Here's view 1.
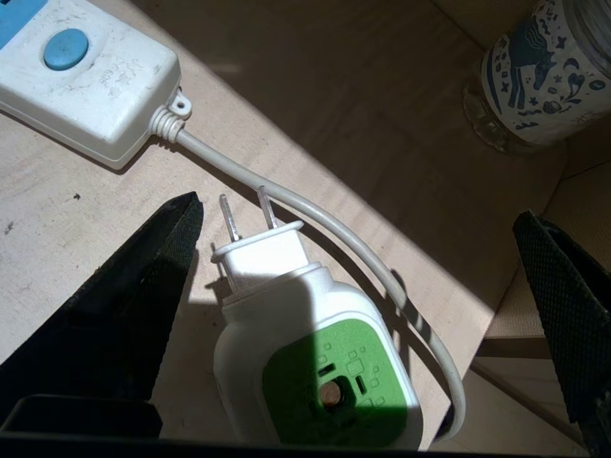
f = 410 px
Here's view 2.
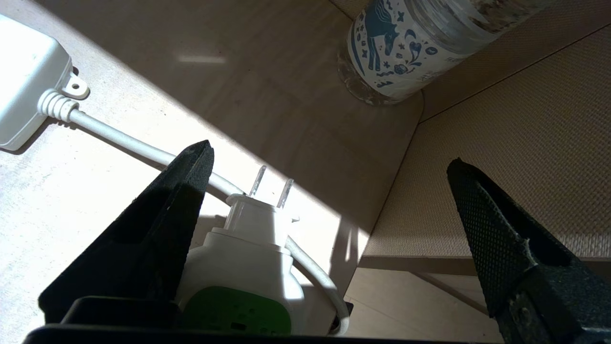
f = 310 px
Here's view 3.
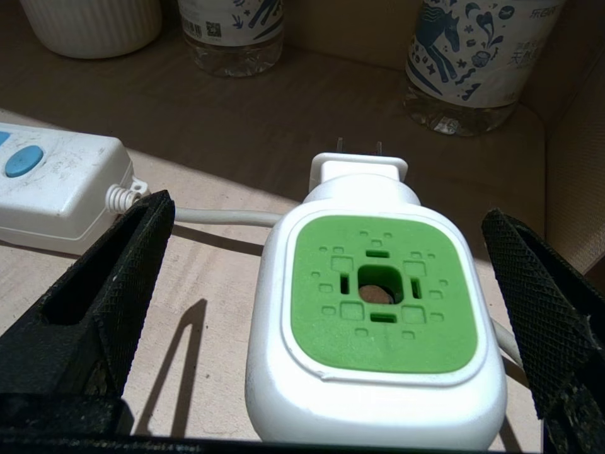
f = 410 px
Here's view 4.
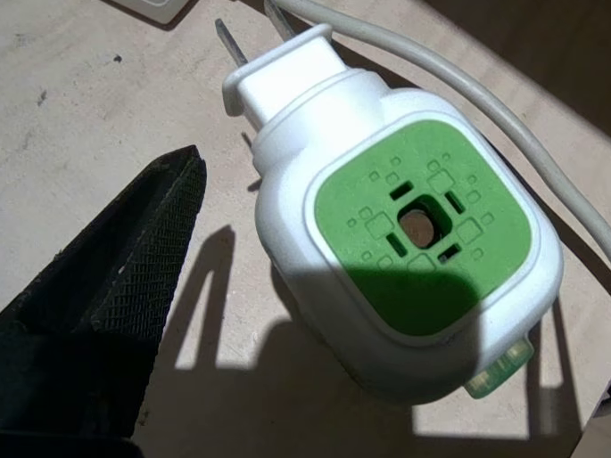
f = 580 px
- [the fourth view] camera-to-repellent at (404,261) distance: 10 cm
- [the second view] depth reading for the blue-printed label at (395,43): 19 cm
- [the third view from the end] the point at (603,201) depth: 11 cm
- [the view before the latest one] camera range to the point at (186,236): 20 cm
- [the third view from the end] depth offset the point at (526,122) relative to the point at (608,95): 3 cm
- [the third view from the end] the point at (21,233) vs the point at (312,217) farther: the point at (312,217)
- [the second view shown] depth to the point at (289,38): 24 cm
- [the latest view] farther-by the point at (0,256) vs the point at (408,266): 9 cm
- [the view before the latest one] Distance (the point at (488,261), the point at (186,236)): 15 cm
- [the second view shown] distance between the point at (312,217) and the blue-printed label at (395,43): 12 cm
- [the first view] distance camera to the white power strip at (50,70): 16 cm
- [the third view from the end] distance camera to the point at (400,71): 20 cm
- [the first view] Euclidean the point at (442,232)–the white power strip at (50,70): 20 cm
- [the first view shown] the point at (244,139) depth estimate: 21 cm
